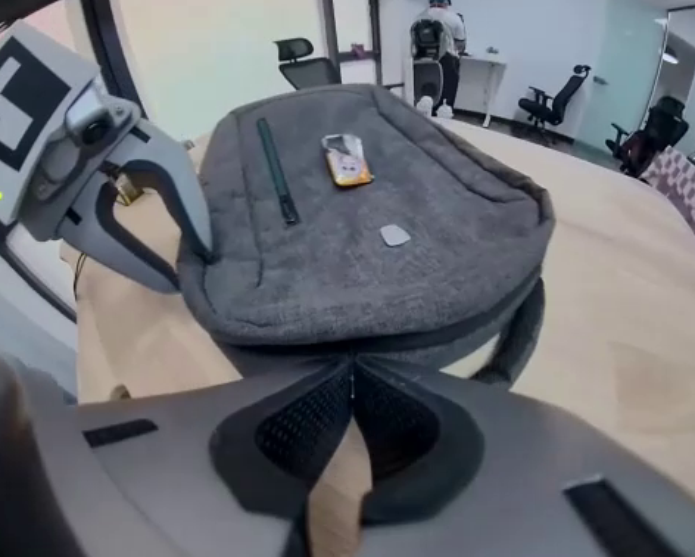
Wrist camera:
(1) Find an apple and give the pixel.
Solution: This image doesn't seem to have an apple in it.
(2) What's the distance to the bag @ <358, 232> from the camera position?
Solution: 171 millimetres or so.
